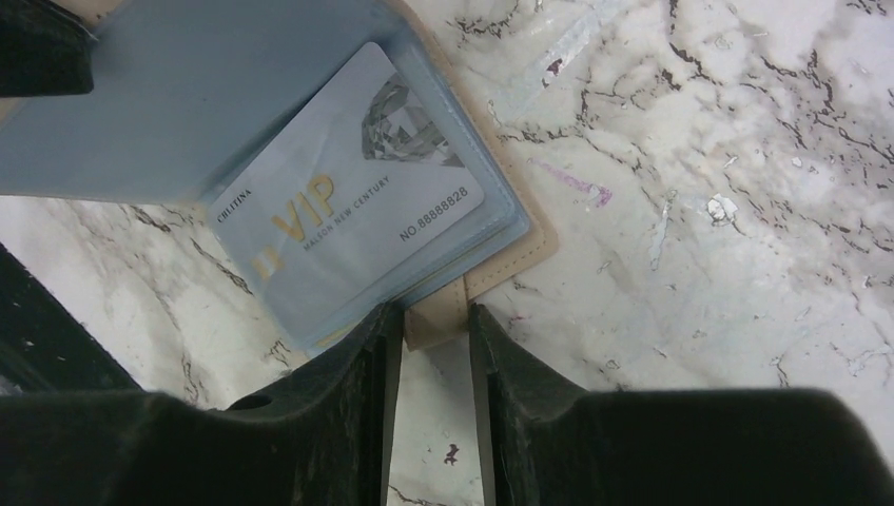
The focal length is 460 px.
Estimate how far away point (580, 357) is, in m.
0.147
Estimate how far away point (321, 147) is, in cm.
14.3
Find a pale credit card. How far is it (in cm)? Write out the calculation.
Pixel: (358, 185)
Opposite edges: (284, 130), (396, 266)
Apparent size = √((396 − 284)² + (266 − 130)²) = 176 px
Real size ≈ 5.5 cm
Distance = focal length × real size ÷ apparent size = 460 × 5.5 ÷ 176 = 14.4 cm
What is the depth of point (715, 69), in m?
0.120
